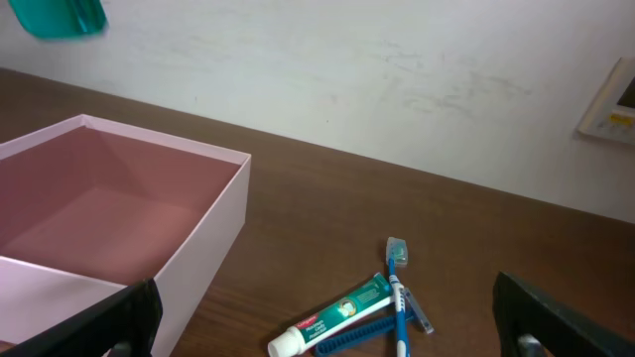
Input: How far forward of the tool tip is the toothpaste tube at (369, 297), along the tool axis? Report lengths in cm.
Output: 16.0 cm
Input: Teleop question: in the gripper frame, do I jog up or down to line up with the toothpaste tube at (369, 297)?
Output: down
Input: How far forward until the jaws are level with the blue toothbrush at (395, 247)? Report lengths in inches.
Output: 9.4 in
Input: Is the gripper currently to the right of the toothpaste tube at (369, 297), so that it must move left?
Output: no
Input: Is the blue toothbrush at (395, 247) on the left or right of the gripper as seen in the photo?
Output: right
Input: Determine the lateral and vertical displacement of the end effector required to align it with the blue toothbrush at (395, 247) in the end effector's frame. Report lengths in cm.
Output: 9.3 cm to the right; 16.0 cm down
